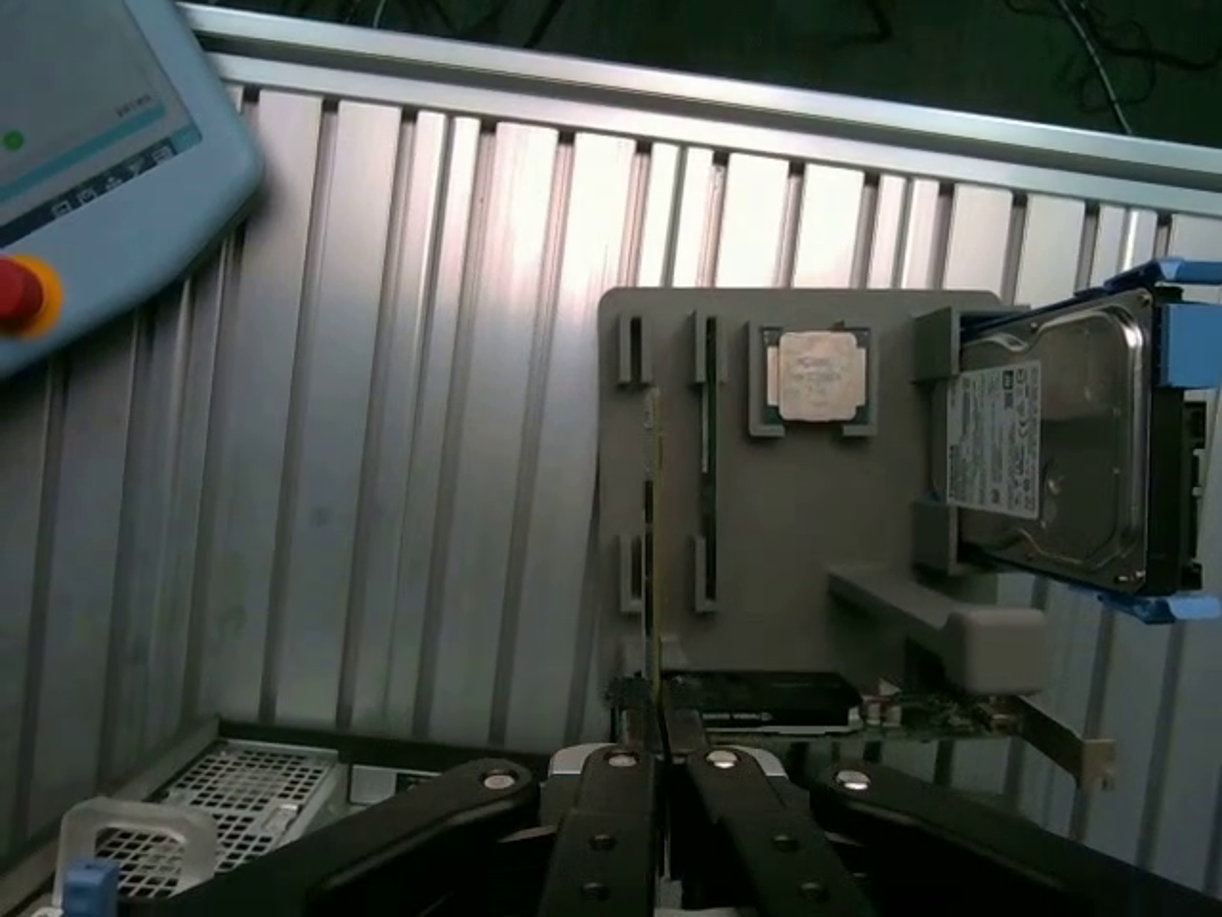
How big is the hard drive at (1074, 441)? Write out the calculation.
Real size ~ 10.3 cm
Edges: (1074, 300), (1074, 581)
Apparent size = 581 - 300 = 281 px
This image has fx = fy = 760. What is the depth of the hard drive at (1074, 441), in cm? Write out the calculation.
Depth = focal length * real size / apparent size = 760 * 10.3 / 281 = 27.9 cm
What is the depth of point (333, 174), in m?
0.376
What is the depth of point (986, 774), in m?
0.400
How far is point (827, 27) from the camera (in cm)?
120.4
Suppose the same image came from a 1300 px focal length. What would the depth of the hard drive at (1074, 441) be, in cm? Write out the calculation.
Depth = focal length * real size / apparent size = 1300 * 10.3 / 281 = 47.7 cm
